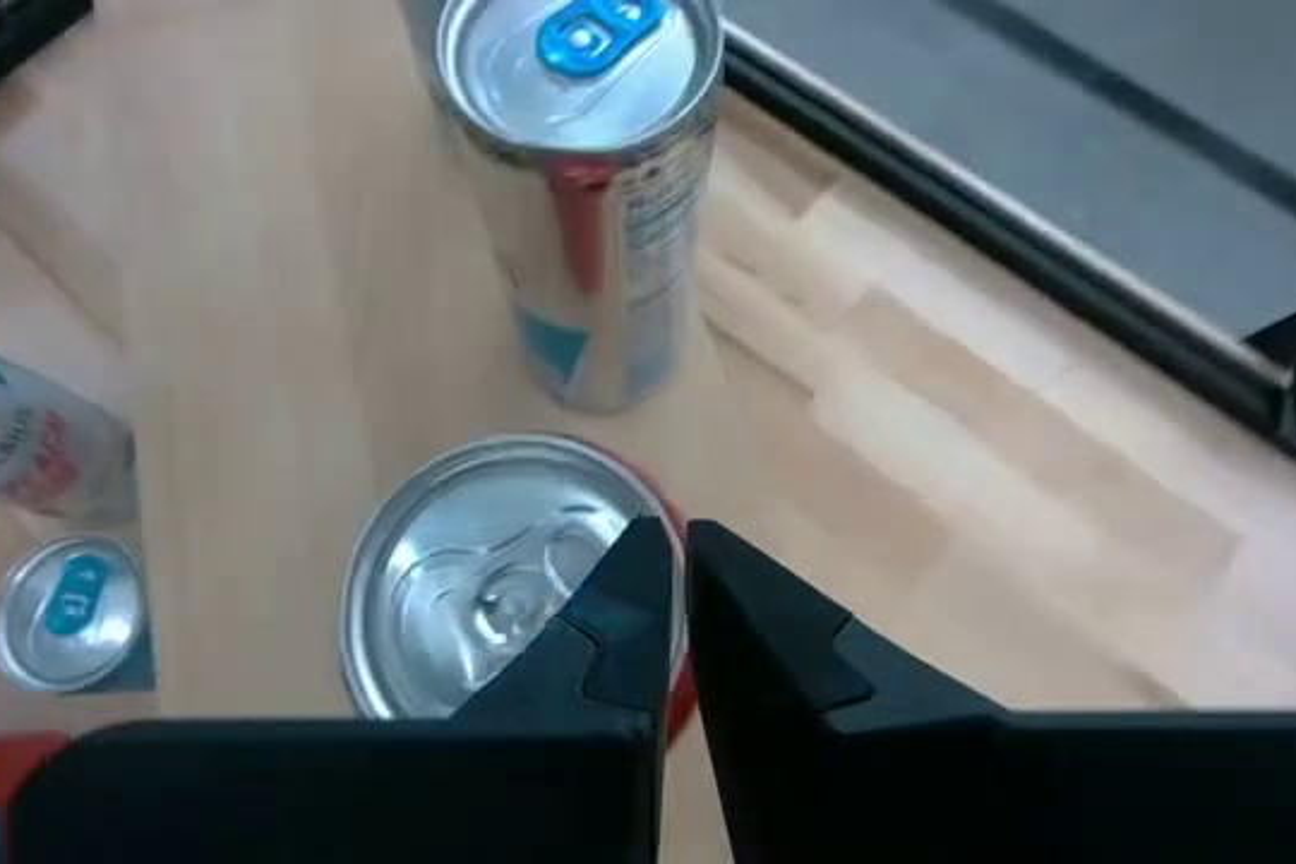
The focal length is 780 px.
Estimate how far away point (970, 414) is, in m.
0.407
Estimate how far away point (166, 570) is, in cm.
24.6
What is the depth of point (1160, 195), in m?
1.404
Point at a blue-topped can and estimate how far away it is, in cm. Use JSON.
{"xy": [70, 644], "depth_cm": 25.3}
